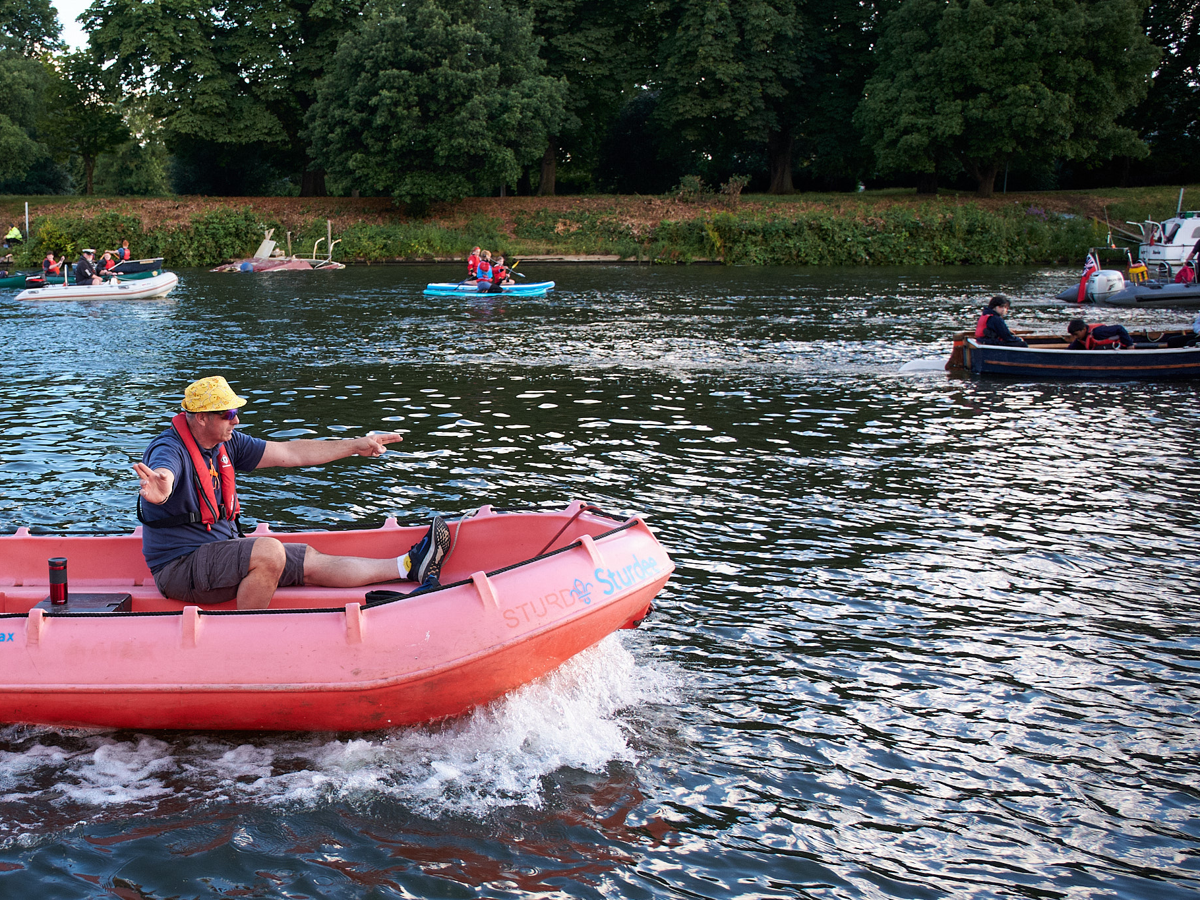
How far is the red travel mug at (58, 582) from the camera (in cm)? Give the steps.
Edges: (57, 557), (60, 606)
Actual size: about 29.7 cm
Size in the image = sqrt((60 - 57)^2 + (606 - 557)^2) = 49 px
Focal length: about 1060 px
Depth = focal length * actual size / size in the image = 1060 * 29.7 / 49 = 642.5 cm
